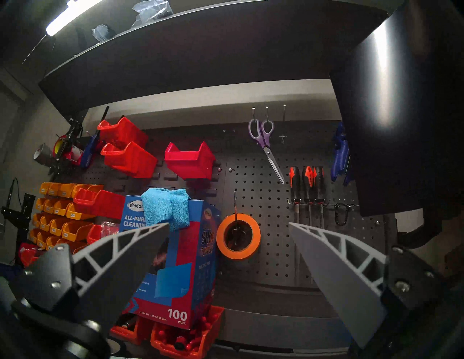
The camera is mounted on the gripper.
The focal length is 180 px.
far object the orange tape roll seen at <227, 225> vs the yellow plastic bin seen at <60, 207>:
yellow plastic bin
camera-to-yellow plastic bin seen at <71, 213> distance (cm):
55.3
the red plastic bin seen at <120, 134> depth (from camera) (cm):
54.6
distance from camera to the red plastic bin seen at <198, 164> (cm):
46.1
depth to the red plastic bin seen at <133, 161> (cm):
51.9
